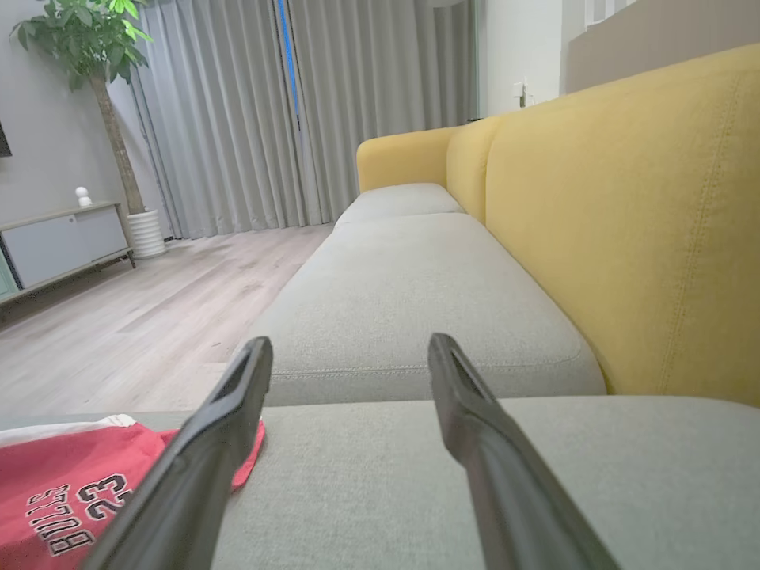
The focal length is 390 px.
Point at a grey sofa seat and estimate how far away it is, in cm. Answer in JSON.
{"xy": [405, 278], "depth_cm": 76.5}
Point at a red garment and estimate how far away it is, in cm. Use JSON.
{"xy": [1, 499], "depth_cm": 27.9}
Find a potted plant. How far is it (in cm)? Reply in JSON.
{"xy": [85, 32], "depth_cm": 253.0}
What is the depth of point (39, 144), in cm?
252.0
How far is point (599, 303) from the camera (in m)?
0.555
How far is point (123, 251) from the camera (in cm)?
278.9
